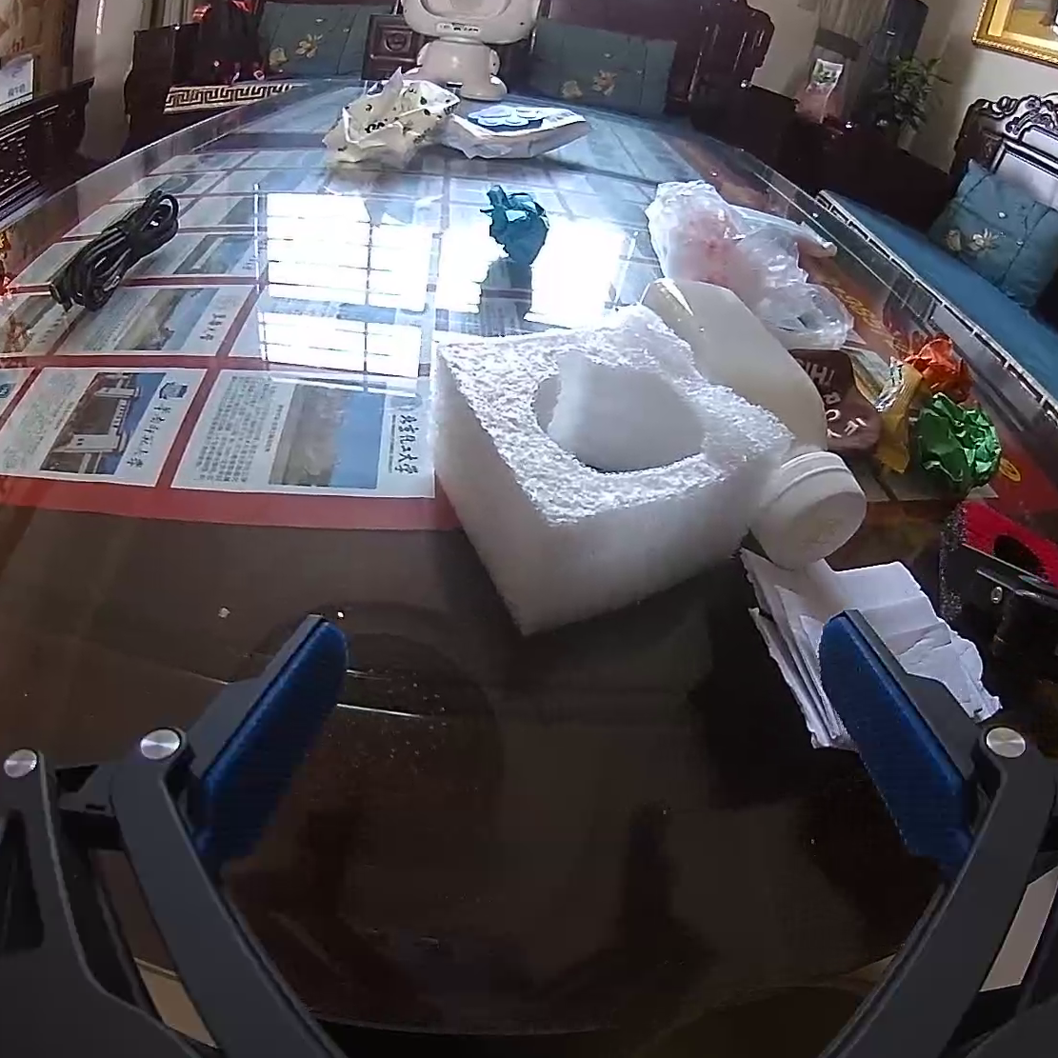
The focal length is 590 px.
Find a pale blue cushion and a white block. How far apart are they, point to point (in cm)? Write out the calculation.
Pale blue cushion: pixel (1011, 239), depth ≈ 122.8 cm
White block: pixel (572, 540), depth ≈ 13.8 cm
Difference in the image plane ≈ 134.7 cm
Depth difference = 122.8 − 13.8 = 109.0 cm
Distance = √(difference in the image plane² + depth difference²) = √(134.7² + 109.0²) = 173.3 cm
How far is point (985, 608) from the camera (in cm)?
16.3
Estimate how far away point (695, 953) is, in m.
0.100
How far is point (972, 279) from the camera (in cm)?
123.0
